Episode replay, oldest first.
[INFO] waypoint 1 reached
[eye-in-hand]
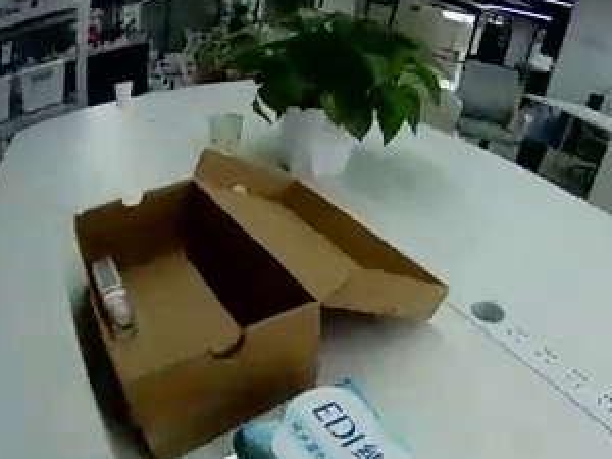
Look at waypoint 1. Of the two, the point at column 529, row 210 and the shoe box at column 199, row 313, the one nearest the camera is the shoe box at column 199, row 313.
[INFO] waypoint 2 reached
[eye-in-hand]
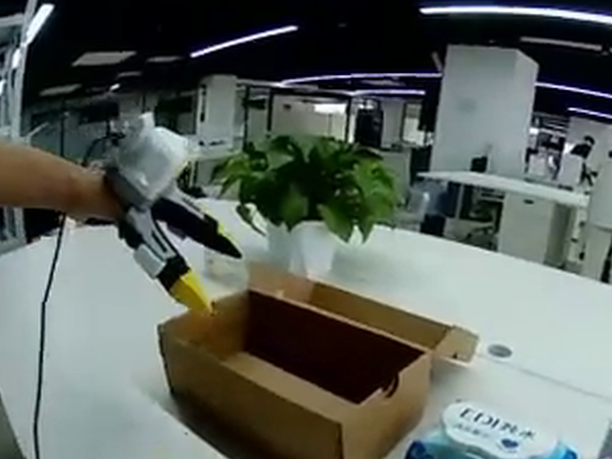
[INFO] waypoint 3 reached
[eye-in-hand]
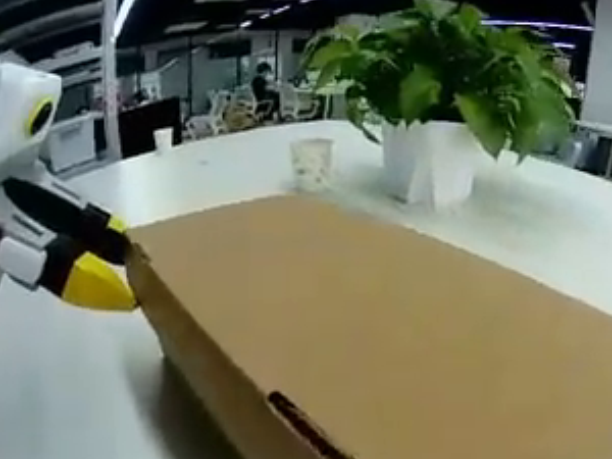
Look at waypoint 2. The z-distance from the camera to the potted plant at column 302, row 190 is 809 millimetres.
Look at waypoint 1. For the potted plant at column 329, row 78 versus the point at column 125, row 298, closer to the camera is the point at column 125, row 298.
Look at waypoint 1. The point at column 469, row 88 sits 3404 millimetres from the camera.
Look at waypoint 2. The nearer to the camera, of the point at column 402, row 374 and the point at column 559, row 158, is the point at column 402, row 374.
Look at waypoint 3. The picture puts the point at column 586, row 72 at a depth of 4511 millimetres.
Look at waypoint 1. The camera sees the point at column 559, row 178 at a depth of 3576 millimetres.
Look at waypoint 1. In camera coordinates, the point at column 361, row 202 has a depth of 691 millimetres.
